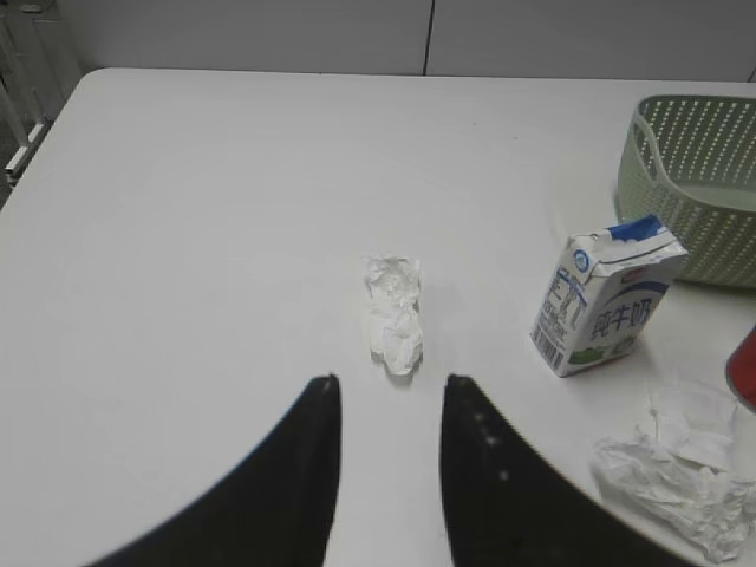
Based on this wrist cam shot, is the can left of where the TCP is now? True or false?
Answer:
False
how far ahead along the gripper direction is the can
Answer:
23.1cm
